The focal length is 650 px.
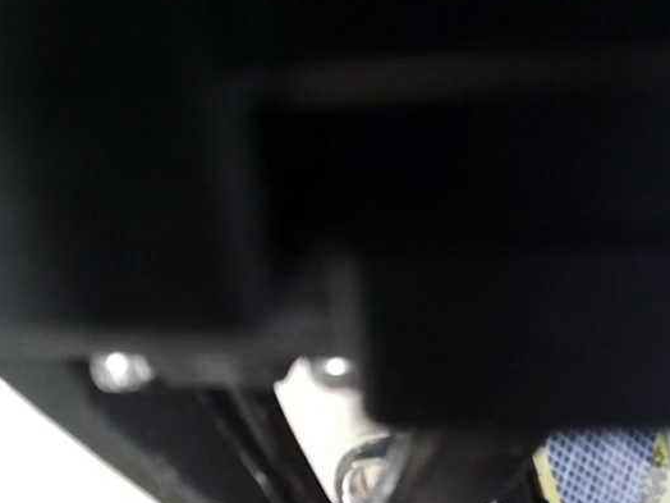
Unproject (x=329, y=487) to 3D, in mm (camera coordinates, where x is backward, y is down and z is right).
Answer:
(-203, 76, -2)

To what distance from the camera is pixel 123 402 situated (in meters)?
0.065

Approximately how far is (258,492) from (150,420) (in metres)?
0.022

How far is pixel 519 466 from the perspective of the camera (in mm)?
61

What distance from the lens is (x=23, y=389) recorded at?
61 millimetres

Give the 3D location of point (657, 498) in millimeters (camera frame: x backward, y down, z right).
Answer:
(-197, 82, 109)

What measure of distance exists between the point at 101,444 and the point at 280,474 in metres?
0.031

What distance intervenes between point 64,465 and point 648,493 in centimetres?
19.1

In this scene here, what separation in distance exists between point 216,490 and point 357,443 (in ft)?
0.453

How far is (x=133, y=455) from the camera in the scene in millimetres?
67

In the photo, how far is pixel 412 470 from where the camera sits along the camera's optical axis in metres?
0.064

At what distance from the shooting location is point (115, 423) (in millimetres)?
64

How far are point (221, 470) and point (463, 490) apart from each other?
0.030m

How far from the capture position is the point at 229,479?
0.077 metres

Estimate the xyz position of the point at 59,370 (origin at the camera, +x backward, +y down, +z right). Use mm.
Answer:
(-58, 11, -26)

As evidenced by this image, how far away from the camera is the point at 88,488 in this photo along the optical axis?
0.630ft

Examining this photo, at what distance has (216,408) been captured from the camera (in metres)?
0.080

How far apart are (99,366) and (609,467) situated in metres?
0.183
